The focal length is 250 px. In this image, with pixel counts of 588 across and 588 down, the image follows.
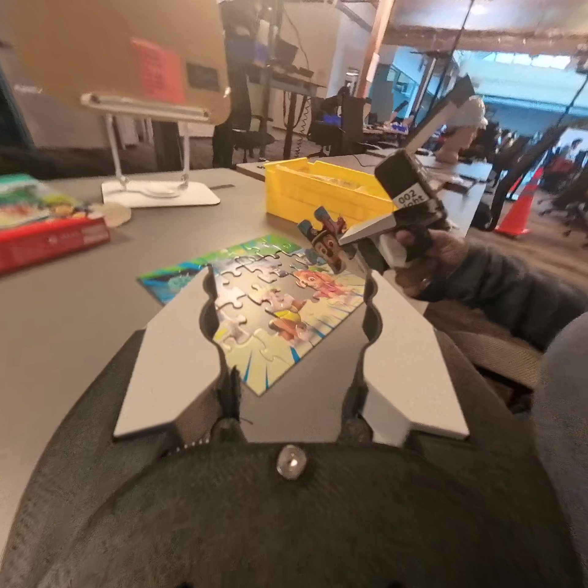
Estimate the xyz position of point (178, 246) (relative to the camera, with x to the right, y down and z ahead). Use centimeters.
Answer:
(-18.8, -7.6, 40.0)

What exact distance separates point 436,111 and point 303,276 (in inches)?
37.10

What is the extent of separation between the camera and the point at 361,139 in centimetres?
230.5

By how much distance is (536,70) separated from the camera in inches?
169.31

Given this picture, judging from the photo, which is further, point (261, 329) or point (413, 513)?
point (261, 329)

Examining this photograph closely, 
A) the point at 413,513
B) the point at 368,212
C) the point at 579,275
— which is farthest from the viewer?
the point at 579,275

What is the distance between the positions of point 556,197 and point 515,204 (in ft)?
6.697

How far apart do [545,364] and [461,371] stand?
0.246 m

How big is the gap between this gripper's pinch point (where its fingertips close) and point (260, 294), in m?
0.191

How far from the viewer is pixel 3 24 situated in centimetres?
232.1

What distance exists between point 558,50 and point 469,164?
4.644 meters

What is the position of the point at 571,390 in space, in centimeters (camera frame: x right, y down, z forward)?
(21.7, 7.5, 19.2)

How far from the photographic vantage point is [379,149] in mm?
1883

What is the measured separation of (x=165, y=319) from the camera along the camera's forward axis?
93mm

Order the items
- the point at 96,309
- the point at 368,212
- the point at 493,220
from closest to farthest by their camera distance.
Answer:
the point at 96,309 < the point at 368,212 < the point at 493,220

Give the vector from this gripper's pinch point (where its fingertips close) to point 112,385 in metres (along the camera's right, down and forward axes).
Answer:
(-0.051, 0.041, -0.083)

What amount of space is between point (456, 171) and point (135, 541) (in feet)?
6.720

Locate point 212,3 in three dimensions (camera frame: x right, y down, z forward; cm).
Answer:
(-15.9, -57.0, 48.4)

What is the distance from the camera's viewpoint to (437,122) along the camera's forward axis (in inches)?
39.93

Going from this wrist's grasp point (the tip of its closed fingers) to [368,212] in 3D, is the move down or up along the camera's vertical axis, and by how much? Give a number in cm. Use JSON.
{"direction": "up", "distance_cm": 14.0}

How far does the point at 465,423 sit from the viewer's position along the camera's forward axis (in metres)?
0.061

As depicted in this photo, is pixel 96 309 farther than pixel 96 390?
Yes

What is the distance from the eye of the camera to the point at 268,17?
2.017m

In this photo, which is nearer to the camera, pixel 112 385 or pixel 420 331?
pixel 112 385

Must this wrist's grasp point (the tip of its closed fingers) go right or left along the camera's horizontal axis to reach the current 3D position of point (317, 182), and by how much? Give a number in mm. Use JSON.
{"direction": "right", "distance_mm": 46}

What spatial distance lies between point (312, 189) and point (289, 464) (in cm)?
51.1

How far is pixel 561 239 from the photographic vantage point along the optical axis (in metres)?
3.185
